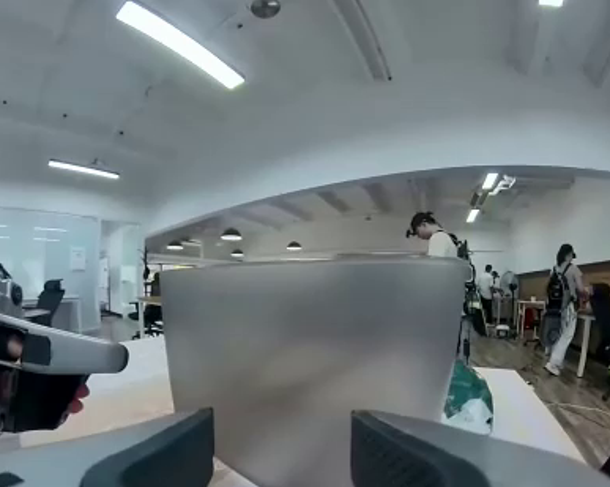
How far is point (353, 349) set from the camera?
0.126 metres

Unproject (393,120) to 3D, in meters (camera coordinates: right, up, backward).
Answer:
(1.132, 1.591, -2.956)

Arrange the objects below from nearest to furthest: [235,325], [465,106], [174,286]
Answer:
[235,325] → [174,286] → [465,106]

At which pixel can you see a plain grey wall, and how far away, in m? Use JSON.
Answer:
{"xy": [312, 358], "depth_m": 0.133}

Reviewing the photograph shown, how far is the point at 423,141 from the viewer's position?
2770 millimetres

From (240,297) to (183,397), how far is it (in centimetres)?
21.3

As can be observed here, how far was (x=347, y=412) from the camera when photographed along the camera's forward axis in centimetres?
12.1

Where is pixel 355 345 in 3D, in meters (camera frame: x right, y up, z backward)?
(0.030, -0.057, -0.126)

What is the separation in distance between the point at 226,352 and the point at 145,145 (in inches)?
220.05

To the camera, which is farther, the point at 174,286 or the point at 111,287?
the point at 111,287

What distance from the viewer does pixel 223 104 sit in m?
3.816

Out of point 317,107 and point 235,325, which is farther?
point 317,107

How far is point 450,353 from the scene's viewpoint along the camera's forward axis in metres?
0.119

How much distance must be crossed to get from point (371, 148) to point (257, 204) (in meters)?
1.893

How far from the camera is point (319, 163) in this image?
3335 millimetres

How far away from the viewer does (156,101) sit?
3.339m

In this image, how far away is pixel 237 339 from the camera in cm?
16.0

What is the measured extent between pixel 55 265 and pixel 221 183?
13.426 feet
